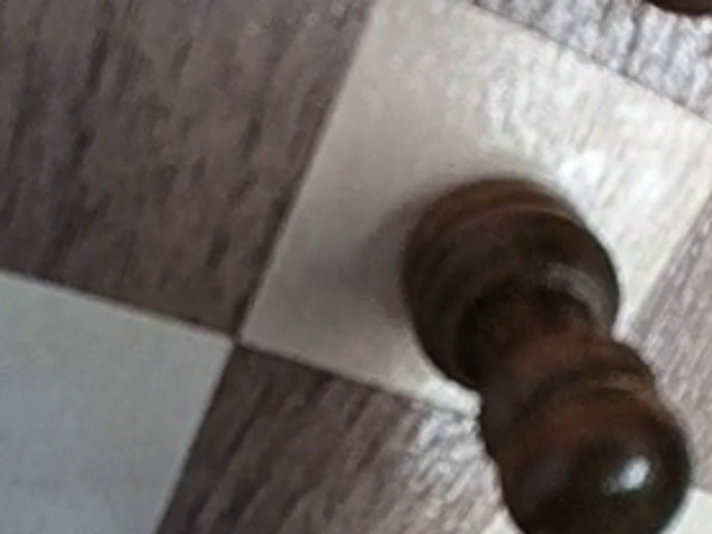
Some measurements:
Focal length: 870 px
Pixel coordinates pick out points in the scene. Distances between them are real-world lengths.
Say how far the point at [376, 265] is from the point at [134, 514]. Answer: 3.3 cm.
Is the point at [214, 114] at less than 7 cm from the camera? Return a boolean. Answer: True
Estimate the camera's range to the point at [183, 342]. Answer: 6.7 cm.
